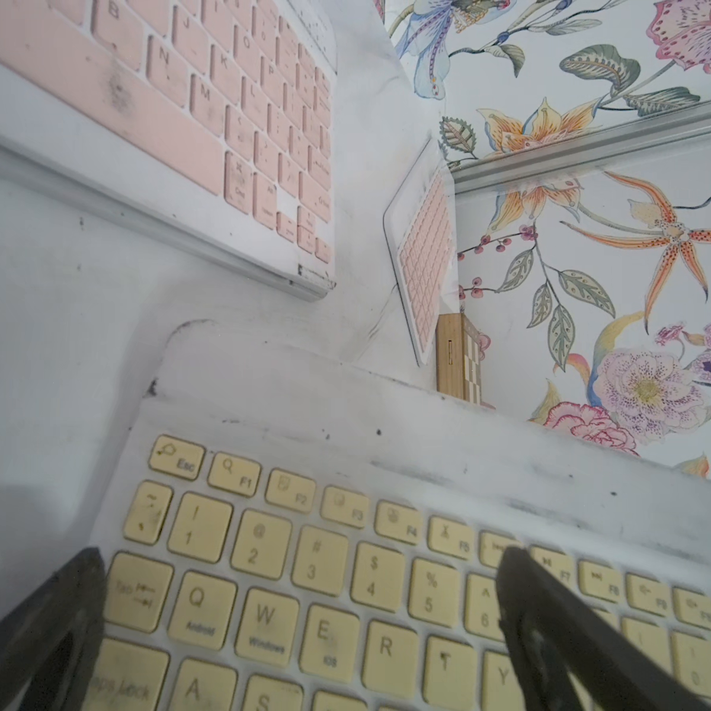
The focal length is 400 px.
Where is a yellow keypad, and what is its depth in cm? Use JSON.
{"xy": [137, 576], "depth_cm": 9.2}
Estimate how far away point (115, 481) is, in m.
0.101
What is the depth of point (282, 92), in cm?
18.0
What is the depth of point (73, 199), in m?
0.105
